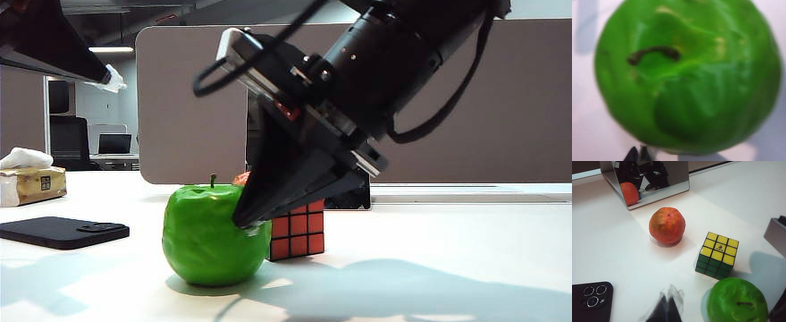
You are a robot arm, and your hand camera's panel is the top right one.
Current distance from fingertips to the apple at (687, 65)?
4 cm
